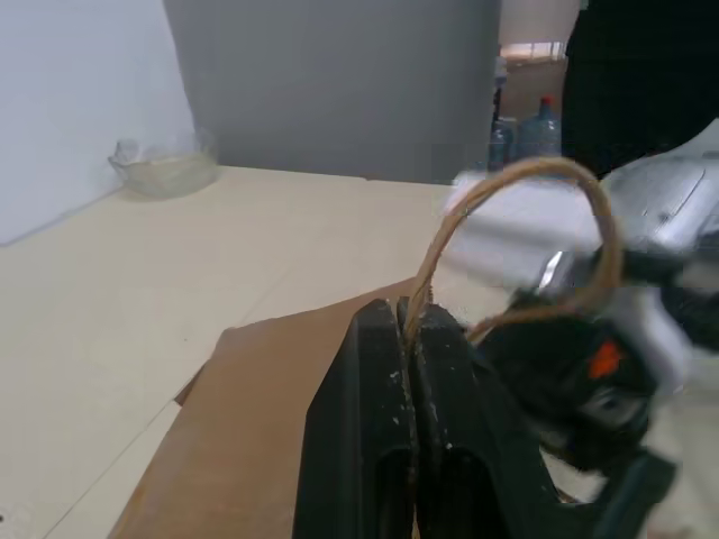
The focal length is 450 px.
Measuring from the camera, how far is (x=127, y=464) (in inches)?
11.40

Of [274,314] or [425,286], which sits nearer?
[425,286]

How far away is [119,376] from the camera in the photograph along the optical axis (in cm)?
35.7

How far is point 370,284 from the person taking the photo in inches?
17.70

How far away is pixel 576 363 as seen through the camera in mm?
137

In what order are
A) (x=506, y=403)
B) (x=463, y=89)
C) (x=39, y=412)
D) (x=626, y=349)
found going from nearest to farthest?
(x=506, y=403) → (x=626, y=349) → (x=39, y=412) → (x=463, y=89)

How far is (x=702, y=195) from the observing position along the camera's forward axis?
15.0 centimetres

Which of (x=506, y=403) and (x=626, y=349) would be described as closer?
(x=506, y=403)

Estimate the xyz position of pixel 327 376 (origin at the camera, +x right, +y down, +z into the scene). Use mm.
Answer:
(-5, 17, 73)

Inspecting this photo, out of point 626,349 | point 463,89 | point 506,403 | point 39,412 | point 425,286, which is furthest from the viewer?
point 463,89

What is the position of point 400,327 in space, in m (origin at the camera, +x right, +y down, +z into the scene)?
(0.007, 0.009, 0.079)

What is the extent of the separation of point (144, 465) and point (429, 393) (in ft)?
0.96

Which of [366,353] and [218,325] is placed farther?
[218,325]

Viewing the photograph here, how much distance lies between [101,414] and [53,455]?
37 mm

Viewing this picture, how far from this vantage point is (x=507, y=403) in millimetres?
64

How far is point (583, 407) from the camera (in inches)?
5.44

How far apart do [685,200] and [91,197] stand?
0.74 metres

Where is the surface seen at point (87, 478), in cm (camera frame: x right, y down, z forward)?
(-17.5, 13.1, 28.2)

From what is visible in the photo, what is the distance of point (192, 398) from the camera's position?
334 mm

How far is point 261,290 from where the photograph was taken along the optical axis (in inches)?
17.69

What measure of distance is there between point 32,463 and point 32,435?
2.7 centimetres

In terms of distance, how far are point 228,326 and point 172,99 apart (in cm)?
59.8

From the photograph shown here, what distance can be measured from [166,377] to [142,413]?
36mm
